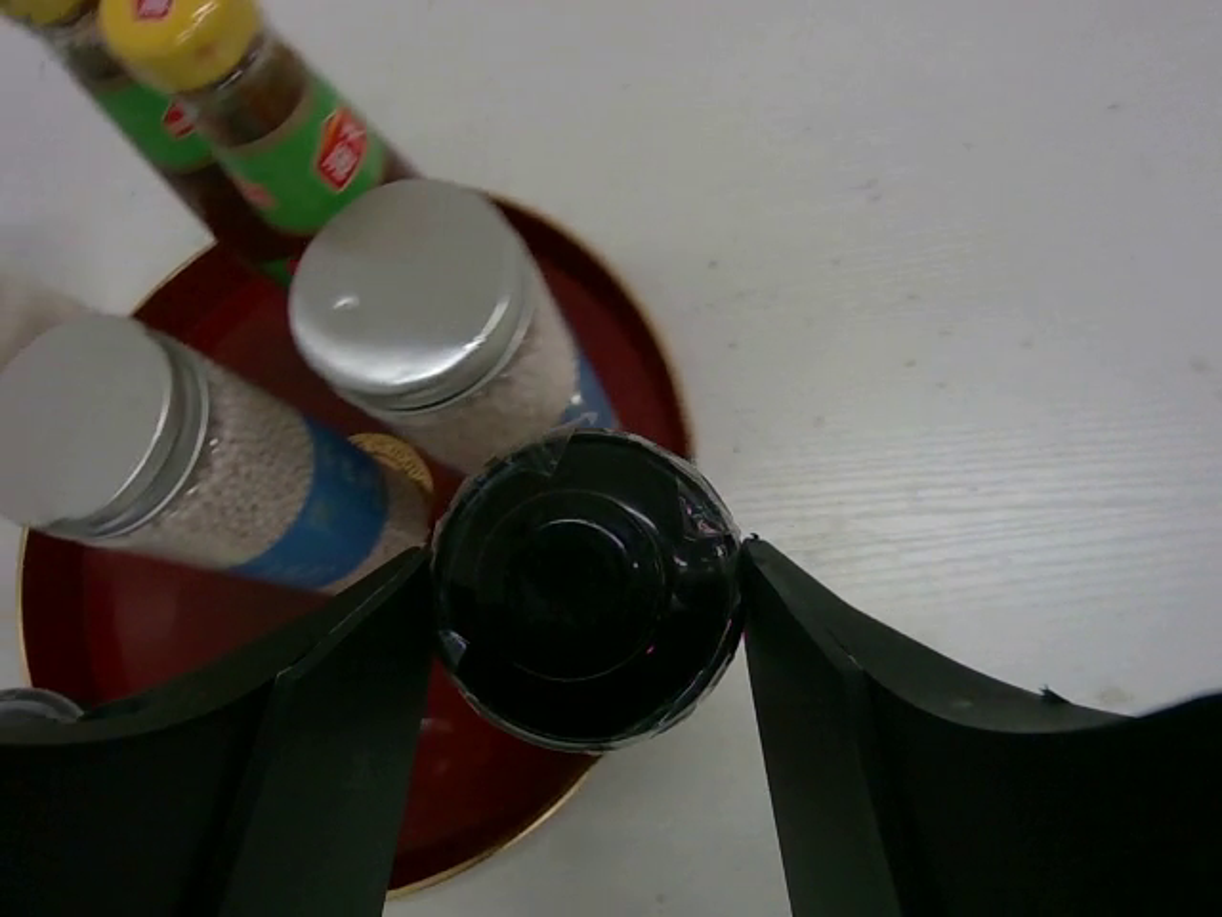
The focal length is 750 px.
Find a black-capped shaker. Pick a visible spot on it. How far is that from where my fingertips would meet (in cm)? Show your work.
Where the fingertips would meet: at (589, 562), depth ≈ 14.9 cm
Black-capped shaker: at (573, 621), depth ≈ 12.9 cm
Ahead = object depth - fingertip depth = 12.9 - 14.9 = -2.0 cm
Right of the fingertips ≈ -0.2 cm
Down from the fingertips ≈ 0.8 cm
Distance = sqrt(ahead^2 + right^2 + down^2) = sqrt((-2.0)^2 + (-0.2)^2 + 0.8^2) = 2.2 cm
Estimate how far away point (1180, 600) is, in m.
0.263
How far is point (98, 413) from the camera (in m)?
0.183
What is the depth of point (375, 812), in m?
0.108
